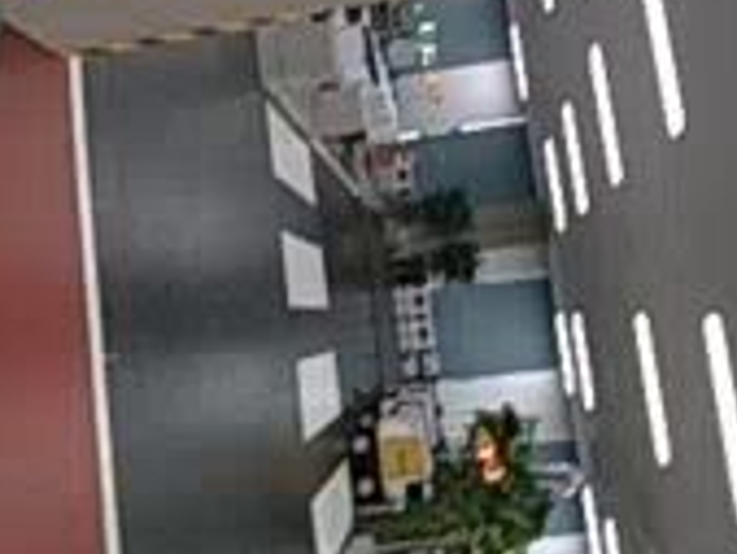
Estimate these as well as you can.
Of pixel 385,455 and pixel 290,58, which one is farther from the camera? pixel 385,455
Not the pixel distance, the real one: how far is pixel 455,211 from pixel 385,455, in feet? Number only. 20.9
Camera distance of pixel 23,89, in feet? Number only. 8.8
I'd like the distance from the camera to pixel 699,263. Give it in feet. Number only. 21.0
